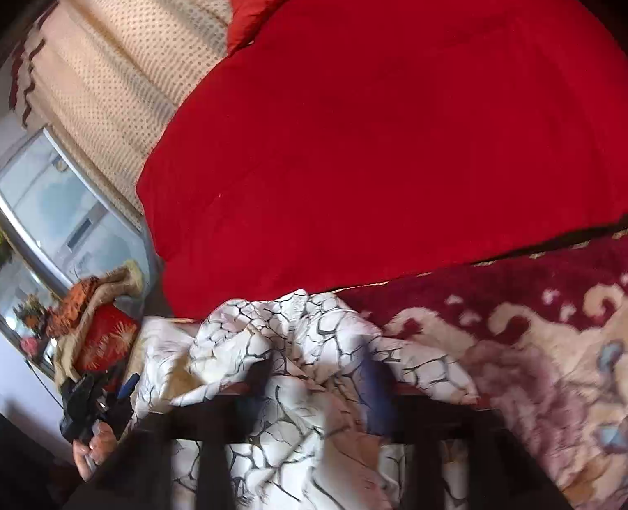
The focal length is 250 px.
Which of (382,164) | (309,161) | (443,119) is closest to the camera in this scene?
(443,119)

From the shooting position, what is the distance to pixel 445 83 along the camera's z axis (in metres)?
0.220

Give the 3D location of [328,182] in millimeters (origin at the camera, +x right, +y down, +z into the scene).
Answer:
(20, -99, 336)

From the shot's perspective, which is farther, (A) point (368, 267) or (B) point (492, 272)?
(A) point (368, 267)

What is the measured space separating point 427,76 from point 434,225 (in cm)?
19.0

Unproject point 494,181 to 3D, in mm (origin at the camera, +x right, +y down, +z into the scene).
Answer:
(192, -82, 212)

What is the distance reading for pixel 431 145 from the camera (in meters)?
0.248

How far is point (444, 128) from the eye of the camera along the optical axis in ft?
0.771

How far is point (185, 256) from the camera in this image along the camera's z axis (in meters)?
0.603

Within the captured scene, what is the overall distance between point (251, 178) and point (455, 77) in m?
0.353

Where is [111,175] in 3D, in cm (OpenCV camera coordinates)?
(-105.6, -44.0, 95.2)

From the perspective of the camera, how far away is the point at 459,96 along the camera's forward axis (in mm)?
214

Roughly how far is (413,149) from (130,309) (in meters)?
1.092

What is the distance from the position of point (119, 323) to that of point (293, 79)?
3.051ft

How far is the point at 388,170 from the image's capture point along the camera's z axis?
286 millimetres

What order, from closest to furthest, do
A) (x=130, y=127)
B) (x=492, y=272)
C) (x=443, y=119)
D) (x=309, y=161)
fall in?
1. (x=492, y=272)
2. (x=443, y=119)
3. (x=309, y=161)
4. (x=130, y=127)

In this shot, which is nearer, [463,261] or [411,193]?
[463,261]

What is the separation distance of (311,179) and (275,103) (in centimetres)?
15.8

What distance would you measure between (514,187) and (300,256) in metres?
0.303

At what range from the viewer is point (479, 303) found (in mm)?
176

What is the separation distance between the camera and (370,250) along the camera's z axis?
12.26 inches

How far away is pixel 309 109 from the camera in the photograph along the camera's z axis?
1.096 feet

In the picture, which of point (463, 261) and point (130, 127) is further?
point (130, 127)
